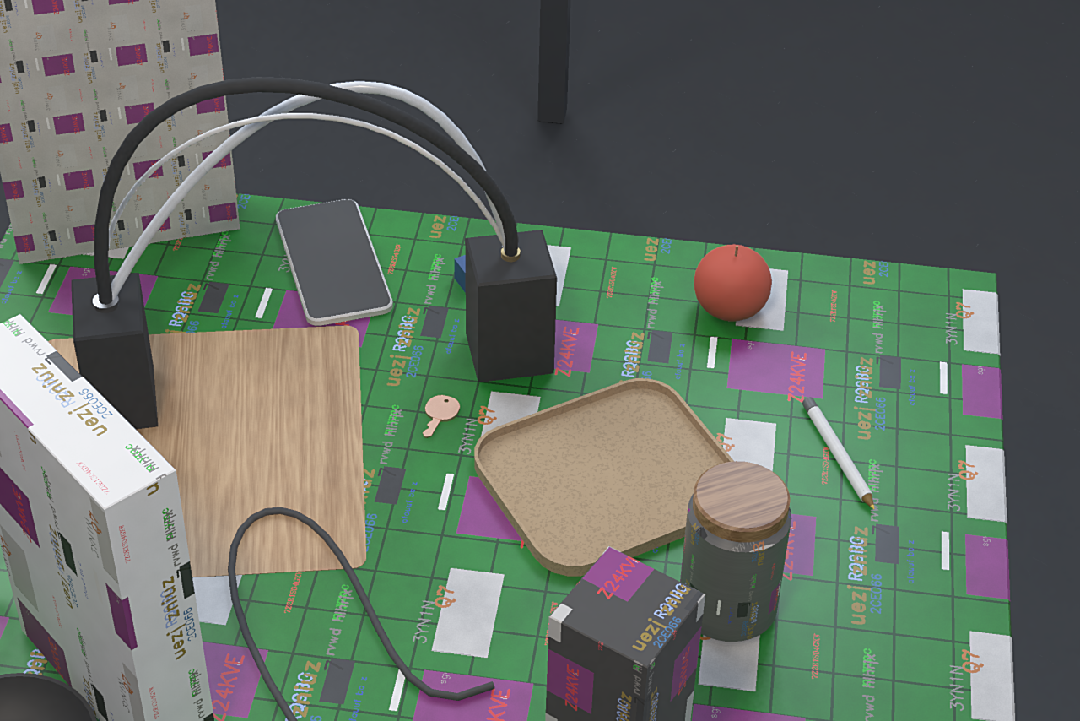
Query: Could you work out the distance between the key at (440, 412) and the tray at (598, 473)?
Result: 0.15 meters
Query: Could you work out the distance between the jar at (737, 548) and the pen at (839, 452)?
Result: 0.24 meters
Query: Could you work out the distance between pixel (1066, 451) and pixel (335, 213)?
Result: 1.27 meters
Query: Could you work out the distance between pixel (312, 213) and pixel (710, 614)?
Result: 0.59 meters
